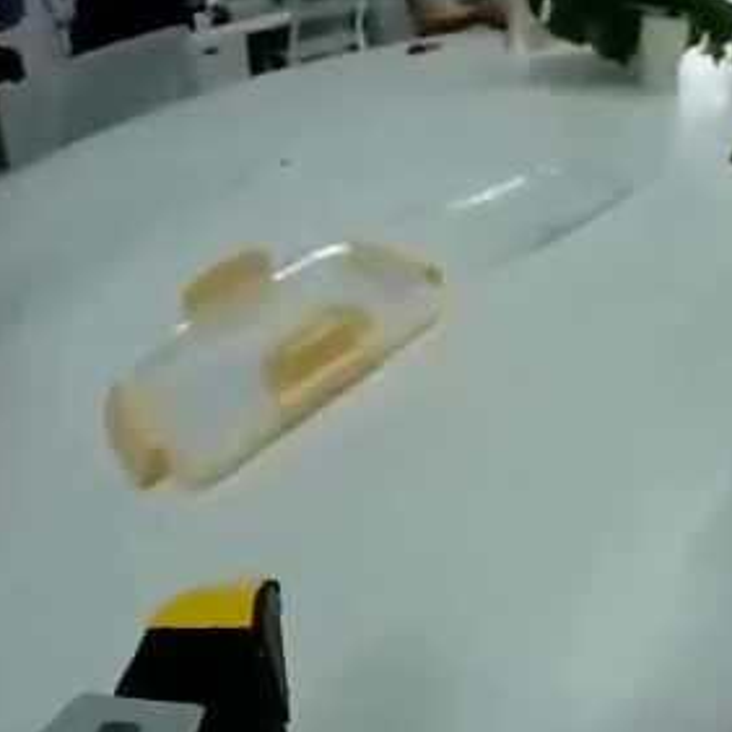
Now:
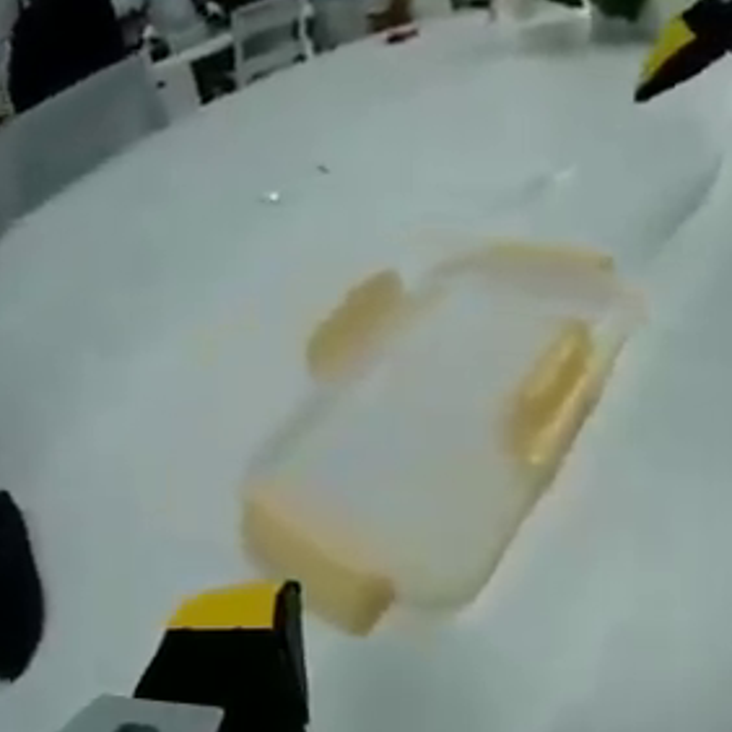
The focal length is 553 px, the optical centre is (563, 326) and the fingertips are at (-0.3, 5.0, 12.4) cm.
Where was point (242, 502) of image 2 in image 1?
[111, 387]
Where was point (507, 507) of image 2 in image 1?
[257, 430]
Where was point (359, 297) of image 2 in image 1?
[233, 264]
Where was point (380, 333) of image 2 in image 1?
[243, 295]
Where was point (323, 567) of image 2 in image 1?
[135, 438]
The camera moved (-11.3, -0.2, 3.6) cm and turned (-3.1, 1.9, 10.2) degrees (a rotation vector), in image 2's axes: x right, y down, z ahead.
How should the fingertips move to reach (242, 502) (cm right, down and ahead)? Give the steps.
Match in image 1: (111, 387)
Lens distortion: too large to triangulate
Estimated depth ≈ 18.4 cm
Right of the camera ≈ -12.7 cm
Down from the camera ≈ 7.0 cm
From the fingertips = (right, down, depth) - fingertips = (-12.7, 7.0, 18.4) - (-0.3, 5.0, 12.4) = (-12.4, 2.0, 6.0) cm
Would the fingertips close on that exact spot? no
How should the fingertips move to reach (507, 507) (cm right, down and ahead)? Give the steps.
Match in image 1: (257, 430)
Lens distortion: too large to triangulate
Estimated depth ≈ 18.2 cm
Right of the camera ≈ -1.9 cm
Down from the camera ≈ 6.2 cm
From the fingertips = (right, down, depth) - fingertips = (-1.9, 6.2, 18.2) - (-0.3, 5.0, 12.4) = (-1.6, 1.2, 5.8) cm
Would the fingertips close on that exact spot? no
